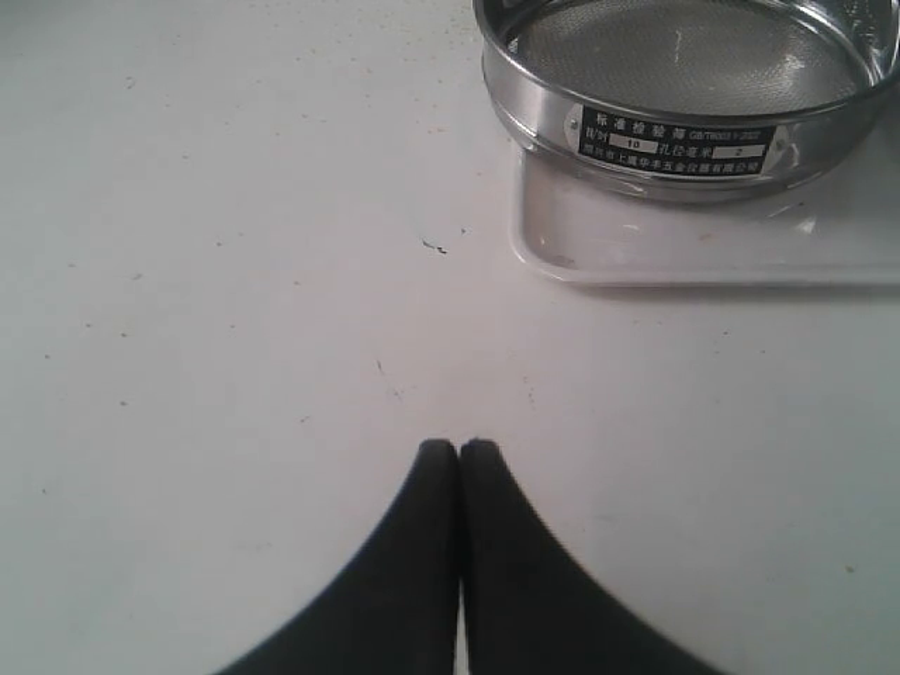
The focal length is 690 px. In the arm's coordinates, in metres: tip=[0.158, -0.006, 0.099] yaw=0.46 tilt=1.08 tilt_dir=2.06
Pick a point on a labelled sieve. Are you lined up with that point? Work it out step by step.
Labelled sieve: pixel (674, 141)
Spot straight below the gripper: (470, 660)
Gap right in the picture ≈ 0.071 m
Gap up in the picture ≈ 0.134 m
Picture right, in the arm's axes = (cos(yaw), sin(yaw)) = (cos(0.46), sin(0.46)) = (0.896, 0.444)
Picture up, in the arm's axes = (-sin(yaw), cos(yaw)) = (-0.444, 0.896)
Move = gap right × picture right + gap up × picture up = 0.071 × (0.896, 0.444) + 0.134 × (-0.444, 0.896) = (0.004, 0.152) m
Target = tip + move = (0.158, -0.006) + (0.004, 0.152) = (0.162, 0.146) m
Distance to move = √(0.004² + 0.152²) = 0.152 m
Lined up (within 0.02 m)? 0.152 ≥ 0.02, so no
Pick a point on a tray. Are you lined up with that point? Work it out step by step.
Tray: pixel (675, 252)
Spot straight below the gripper: (470, 660)
Gap right in the picture ≈ 0.092 m
Gap up in the picture ≈ 0.161 m
Picture right, in the arm's axes = (cos(yaw), sin(yaw)) = (cos(0.46), sin(0.46)) = (0.896, 0.444)
Picture up, in the arm's axes = (-sin(yaw), cos(yaw)) = (-0.444, 0.896)
Move = gap right × picture right + gap up × picture up = 0.092 × (0.896, 0.444) + 0.161 × (-0.444, 0.896) = (0.011, 0.185) m
Target = tip + move = (0.158, -0.006) + (0.011, 0.185) = (0.169, 0.179) m
Distance to move = √(0.011² + 0.185²) = 0.185 m
Lined up (within 0.02 m)? 0.185 ≥ 0.02, so no
